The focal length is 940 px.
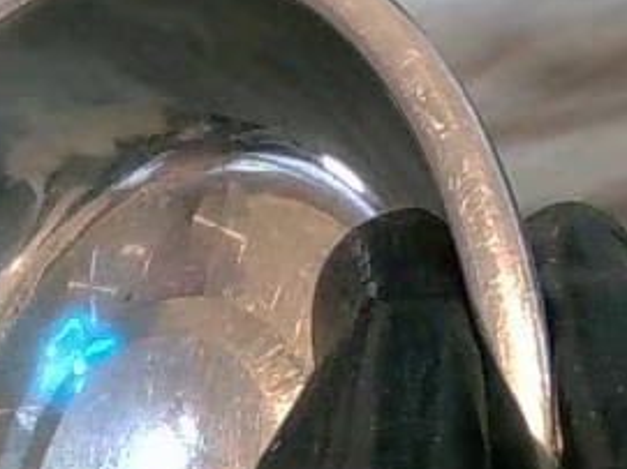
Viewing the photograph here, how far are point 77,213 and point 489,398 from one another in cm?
11.7

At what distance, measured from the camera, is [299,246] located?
144 millimetres

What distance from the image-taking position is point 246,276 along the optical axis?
5.87 inches

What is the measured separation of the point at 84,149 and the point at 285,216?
0.136 ft

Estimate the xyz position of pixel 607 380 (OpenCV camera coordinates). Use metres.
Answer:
(0.021, 0.010, 0.066)

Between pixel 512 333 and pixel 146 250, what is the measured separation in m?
0.102

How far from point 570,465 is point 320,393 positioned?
1.9 cm

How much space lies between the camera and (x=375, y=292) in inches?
3.03

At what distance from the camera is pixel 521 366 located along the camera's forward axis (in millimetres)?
70

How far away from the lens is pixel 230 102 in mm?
150

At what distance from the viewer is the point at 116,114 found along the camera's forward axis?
16.1cm

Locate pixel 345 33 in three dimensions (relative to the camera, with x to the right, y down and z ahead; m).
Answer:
(0.004, -0.021, 0.097)

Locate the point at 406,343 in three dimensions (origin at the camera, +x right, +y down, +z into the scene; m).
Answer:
(0.007, 0.008, 0.070)

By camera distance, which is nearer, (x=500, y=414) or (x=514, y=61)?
(x=500, y=414)

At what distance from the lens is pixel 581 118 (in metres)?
0.174

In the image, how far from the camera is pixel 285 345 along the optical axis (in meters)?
0.138

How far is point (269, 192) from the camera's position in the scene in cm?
15.2

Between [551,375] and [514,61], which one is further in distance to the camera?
[514,61]

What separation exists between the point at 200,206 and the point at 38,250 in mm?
35
